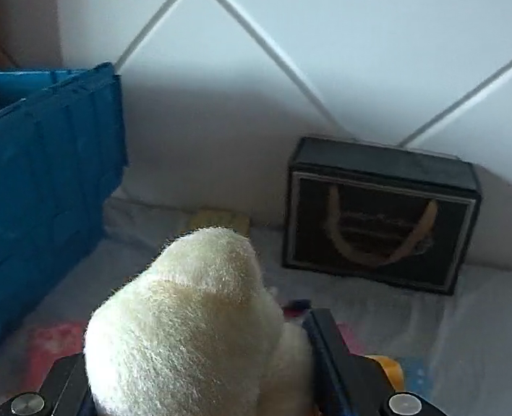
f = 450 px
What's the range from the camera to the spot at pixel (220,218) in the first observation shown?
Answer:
795 mm
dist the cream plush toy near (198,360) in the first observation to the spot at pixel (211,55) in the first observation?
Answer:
676 mm
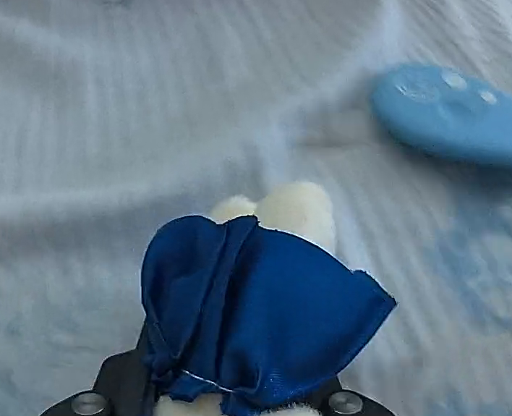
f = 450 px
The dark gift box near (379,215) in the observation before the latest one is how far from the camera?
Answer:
604 mm
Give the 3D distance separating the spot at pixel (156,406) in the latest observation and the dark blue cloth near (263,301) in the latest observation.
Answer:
30 mm
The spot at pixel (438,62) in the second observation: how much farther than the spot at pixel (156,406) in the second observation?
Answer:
120 mm
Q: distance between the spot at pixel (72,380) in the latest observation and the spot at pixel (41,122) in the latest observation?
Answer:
107 mm
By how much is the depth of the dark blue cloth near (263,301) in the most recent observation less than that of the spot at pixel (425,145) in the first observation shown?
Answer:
580 mm
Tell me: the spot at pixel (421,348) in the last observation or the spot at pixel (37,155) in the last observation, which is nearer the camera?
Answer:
The spot at pixel (421,348) in the last observation
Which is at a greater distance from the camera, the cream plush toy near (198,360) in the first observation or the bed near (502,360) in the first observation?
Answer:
The bed
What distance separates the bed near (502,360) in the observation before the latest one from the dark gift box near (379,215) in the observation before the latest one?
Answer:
270 mm
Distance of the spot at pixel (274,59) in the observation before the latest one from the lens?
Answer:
673 mm
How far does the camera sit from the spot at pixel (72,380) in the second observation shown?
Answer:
116 mm
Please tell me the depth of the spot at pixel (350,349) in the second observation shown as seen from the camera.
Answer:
82 mm
